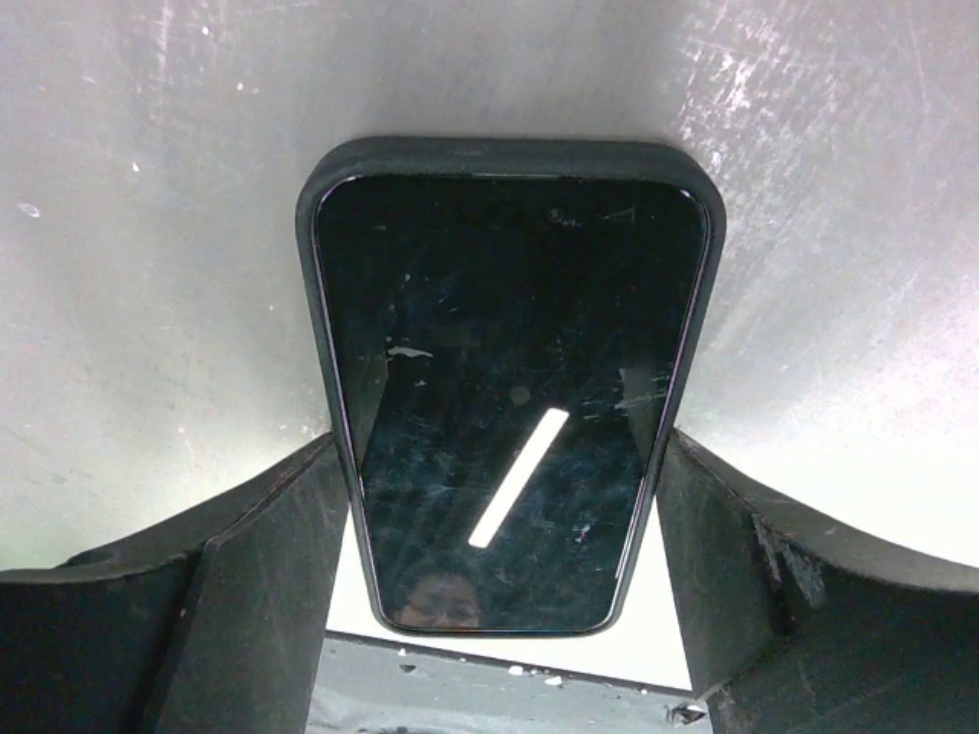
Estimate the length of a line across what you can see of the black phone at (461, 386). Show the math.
Actual size: about 7.4 cm
Endpoints: (326, 386), (683, 386)
Size in pixels = 683 - 326 = 357 px
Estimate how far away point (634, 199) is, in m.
0.100
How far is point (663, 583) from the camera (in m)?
0.194
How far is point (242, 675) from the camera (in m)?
0.086
